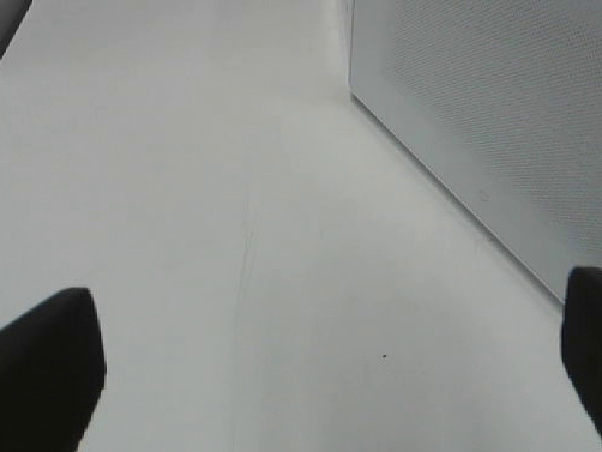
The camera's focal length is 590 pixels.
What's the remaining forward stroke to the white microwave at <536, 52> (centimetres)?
about 22.8 centimetres
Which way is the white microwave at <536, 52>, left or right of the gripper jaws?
right
